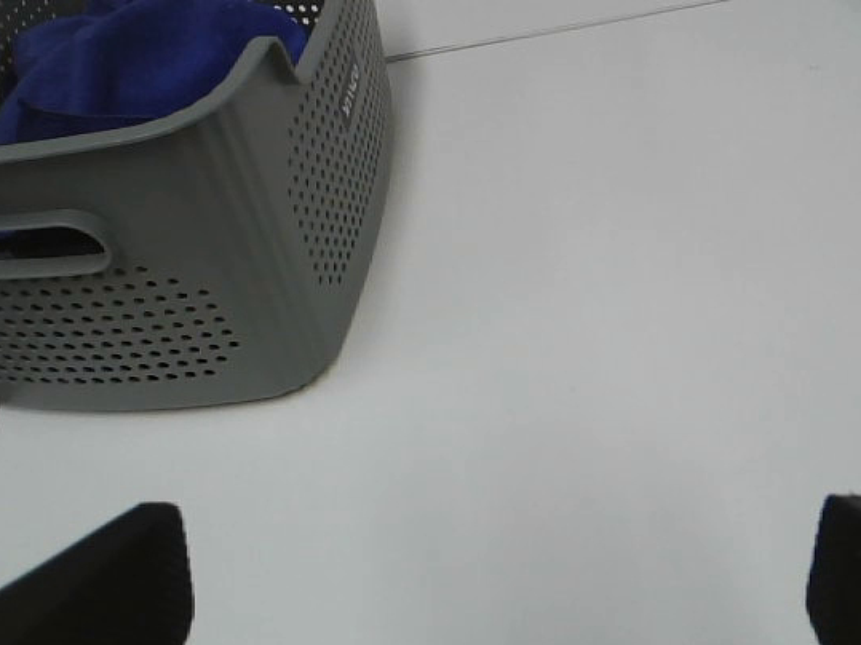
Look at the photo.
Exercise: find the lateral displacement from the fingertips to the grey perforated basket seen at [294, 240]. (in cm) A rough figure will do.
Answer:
left: 10 cm
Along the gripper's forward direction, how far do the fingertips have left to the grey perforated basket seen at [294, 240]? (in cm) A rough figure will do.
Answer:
29 cm
